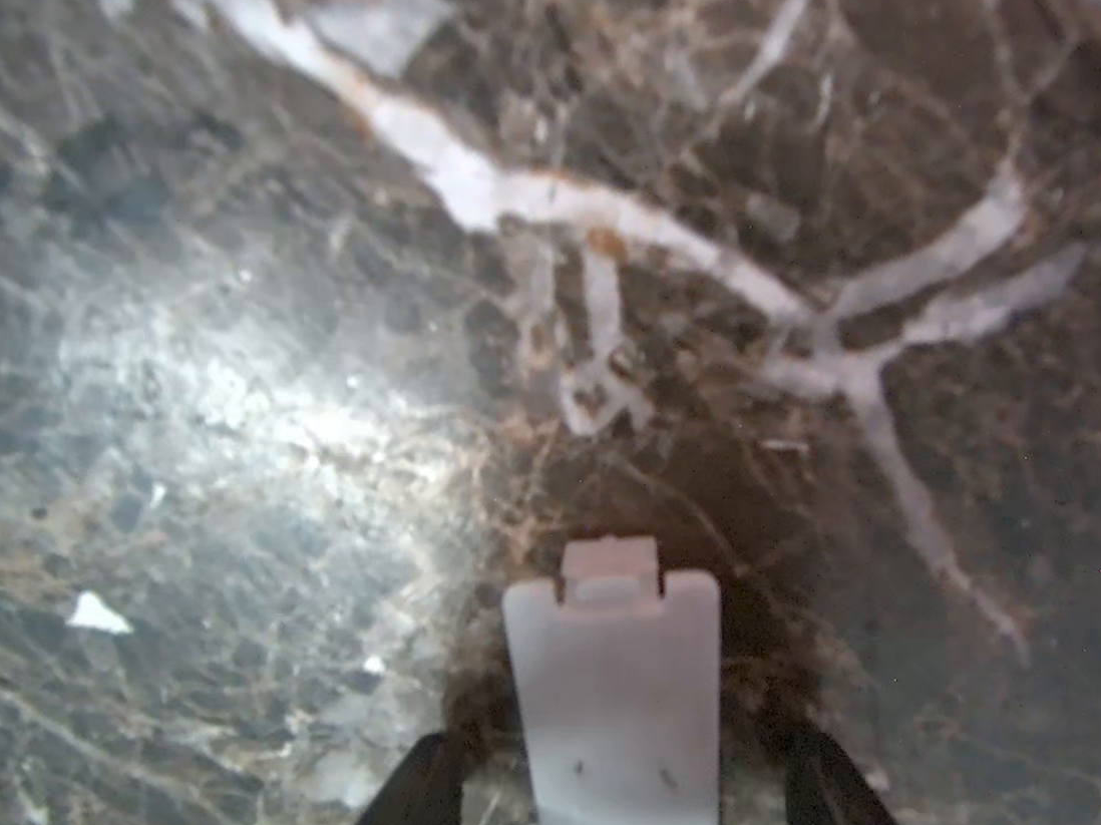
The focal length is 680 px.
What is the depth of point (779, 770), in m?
0.097
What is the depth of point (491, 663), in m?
0.093
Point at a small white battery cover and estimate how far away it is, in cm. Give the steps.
Pixel: (615, 654)
Edges: (524, 734), (719, 729)
Span in the image = √((719 - 524)² + (734 - 729)²) = 195 px
Real span ≈ 2.5 cm
Depth = focal length × real span / span in the image = 680 × 2.5 / 195 = 8.7 cm
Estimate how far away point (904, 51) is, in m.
0.067
